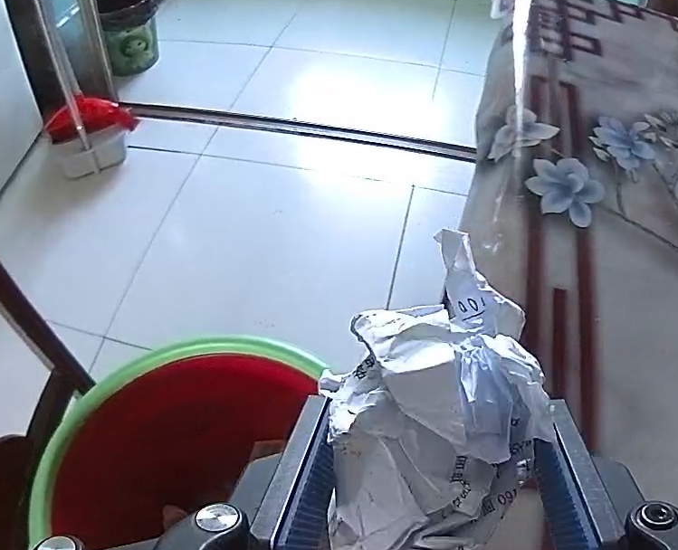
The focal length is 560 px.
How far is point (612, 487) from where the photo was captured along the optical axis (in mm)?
83

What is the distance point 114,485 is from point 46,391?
0.24 metres

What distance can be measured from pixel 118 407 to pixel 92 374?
83.5 centimetres

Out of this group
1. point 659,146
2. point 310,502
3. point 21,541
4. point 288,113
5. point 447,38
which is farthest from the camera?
point 447,38

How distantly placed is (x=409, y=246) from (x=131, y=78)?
3.861 ft

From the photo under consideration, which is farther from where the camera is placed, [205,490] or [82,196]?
[82,196]

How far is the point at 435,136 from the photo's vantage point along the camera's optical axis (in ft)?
5.06

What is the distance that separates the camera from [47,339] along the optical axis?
52.4cm

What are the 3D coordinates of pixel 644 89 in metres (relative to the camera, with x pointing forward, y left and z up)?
(0.448, -0.284, 0.179)

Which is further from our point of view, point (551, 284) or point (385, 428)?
point (551, 284)

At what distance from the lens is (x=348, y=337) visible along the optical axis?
3.778 ft

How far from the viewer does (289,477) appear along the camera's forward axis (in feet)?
0.30

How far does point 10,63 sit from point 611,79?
5.164ft

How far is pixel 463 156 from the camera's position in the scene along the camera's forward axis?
4.884 ft

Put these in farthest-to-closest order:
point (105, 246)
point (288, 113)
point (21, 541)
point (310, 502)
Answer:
point (288, 113)
point (105, 246)
point (21, 541)
point (310, 502)

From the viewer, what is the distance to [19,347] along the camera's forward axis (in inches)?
45.19

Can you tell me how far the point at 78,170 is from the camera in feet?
4.72

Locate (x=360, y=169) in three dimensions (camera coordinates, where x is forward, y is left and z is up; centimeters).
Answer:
(145.7, -5.5, 27.9)

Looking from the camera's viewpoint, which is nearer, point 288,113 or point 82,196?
point 82,196

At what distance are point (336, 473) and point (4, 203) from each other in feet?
5.44

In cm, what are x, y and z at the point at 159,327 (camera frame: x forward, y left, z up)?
(117.3, 39.6, -11.5)

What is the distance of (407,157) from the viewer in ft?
4.86

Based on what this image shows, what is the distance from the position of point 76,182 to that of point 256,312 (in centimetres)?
71.6
